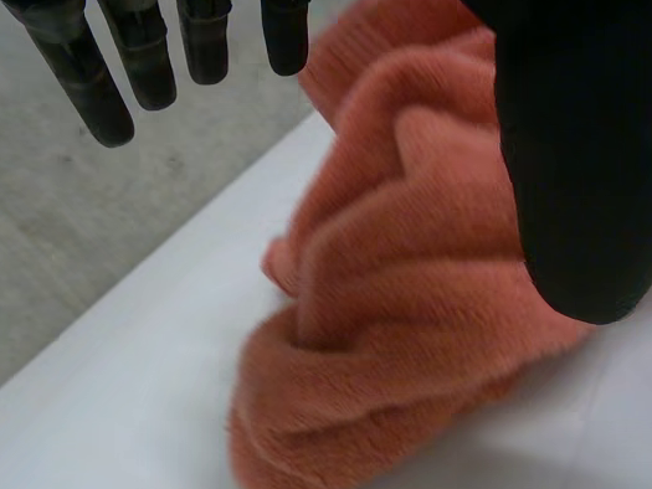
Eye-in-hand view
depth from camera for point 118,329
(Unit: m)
0.455 metres.
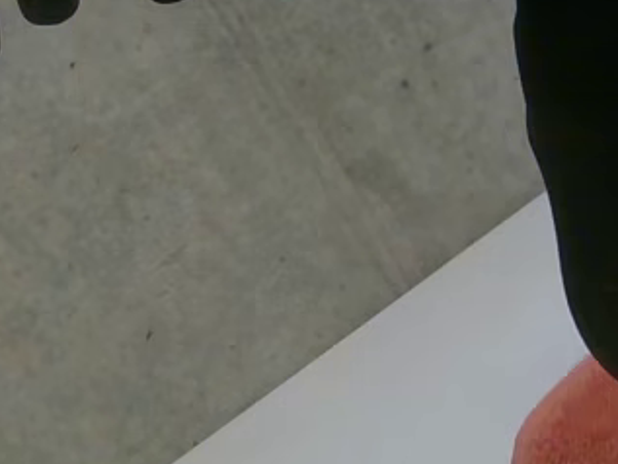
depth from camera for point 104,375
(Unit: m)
0.607 metres.
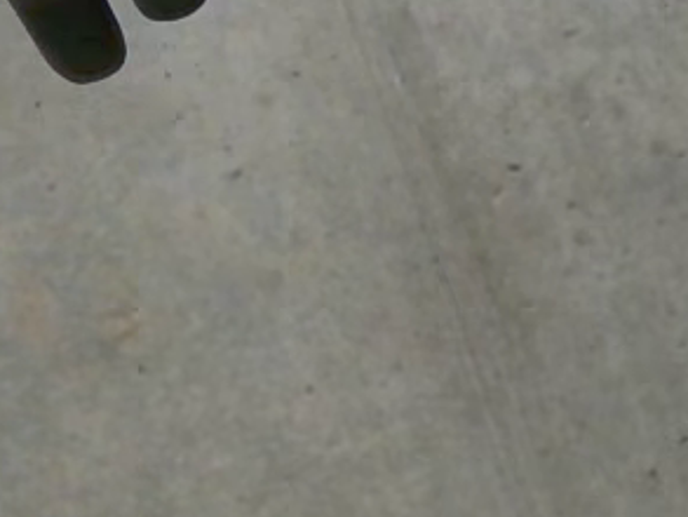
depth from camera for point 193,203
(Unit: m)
0.701 metres.
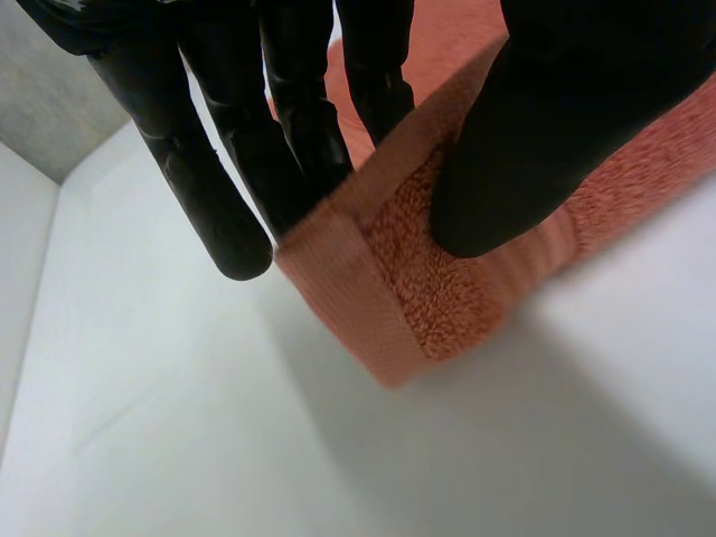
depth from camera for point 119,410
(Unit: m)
0.252 metres.
